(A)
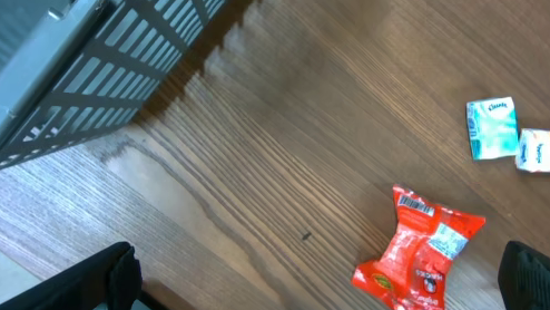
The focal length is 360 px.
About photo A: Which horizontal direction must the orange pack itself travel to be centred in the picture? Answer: Left.
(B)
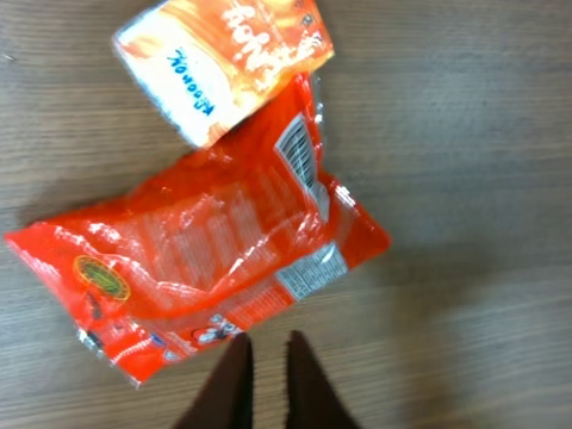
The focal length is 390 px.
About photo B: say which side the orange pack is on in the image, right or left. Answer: Left.
